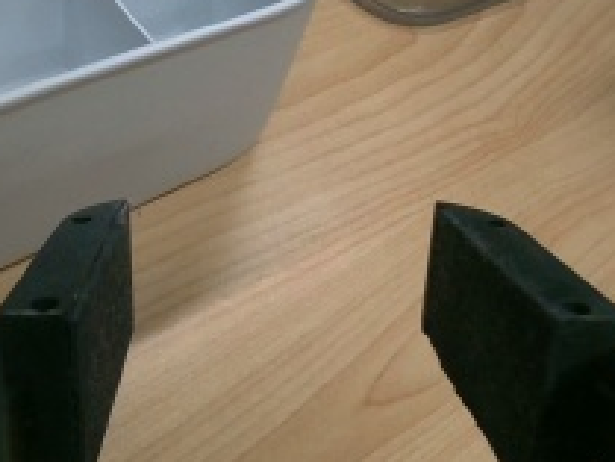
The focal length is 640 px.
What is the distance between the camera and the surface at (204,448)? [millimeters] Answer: about 179 millimeters
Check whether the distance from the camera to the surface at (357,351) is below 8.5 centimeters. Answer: no
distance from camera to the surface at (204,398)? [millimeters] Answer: about 186 millimeters
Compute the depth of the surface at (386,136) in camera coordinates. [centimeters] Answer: about 27.0 centimeters
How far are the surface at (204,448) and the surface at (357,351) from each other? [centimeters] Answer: about 5.9 centimeters
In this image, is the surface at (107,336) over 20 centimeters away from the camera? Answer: no
